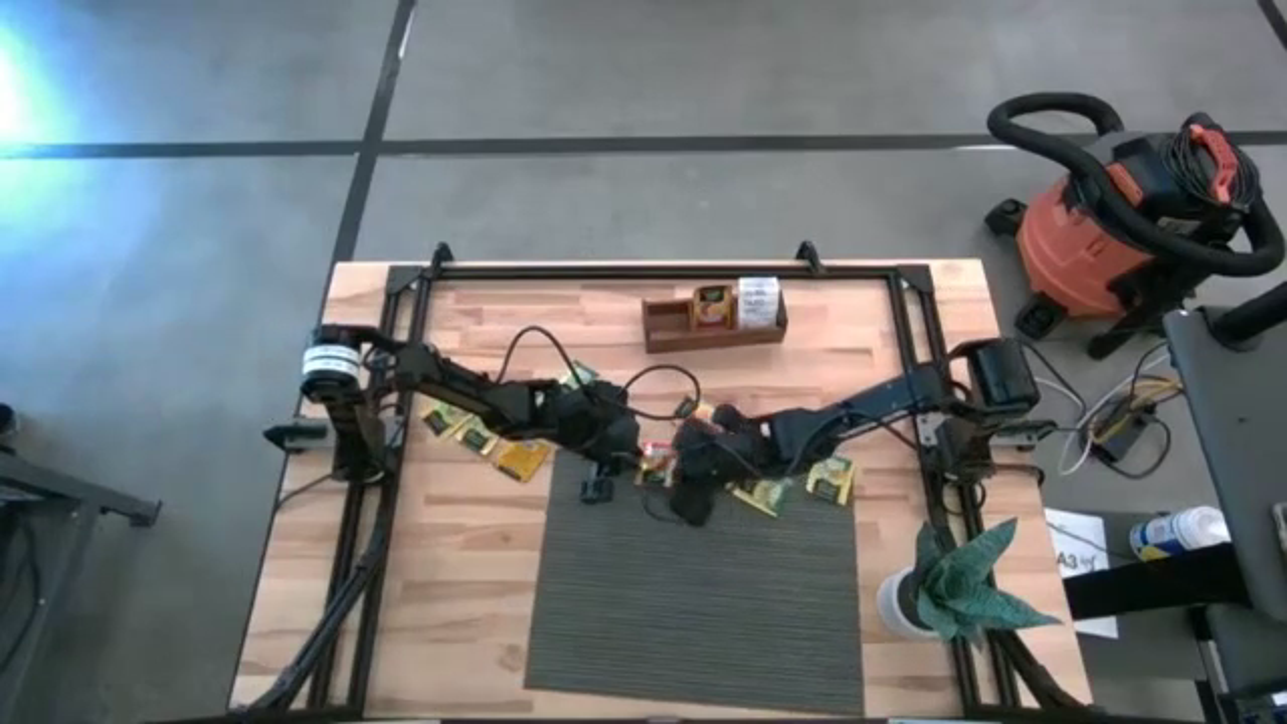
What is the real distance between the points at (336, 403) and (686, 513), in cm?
47.4
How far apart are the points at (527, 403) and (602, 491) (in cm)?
17.7
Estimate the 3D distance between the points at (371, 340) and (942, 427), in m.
0.767
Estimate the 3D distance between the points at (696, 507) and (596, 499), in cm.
14.8
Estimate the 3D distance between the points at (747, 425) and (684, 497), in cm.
14.7
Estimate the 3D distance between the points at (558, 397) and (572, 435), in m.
0.068
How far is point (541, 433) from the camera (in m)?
0.864
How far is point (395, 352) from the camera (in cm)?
74.3
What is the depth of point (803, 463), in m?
0.795
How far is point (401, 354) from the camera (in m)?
0.727
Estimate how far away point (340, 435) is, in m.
0.850
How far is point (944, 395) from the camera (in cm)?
67.9
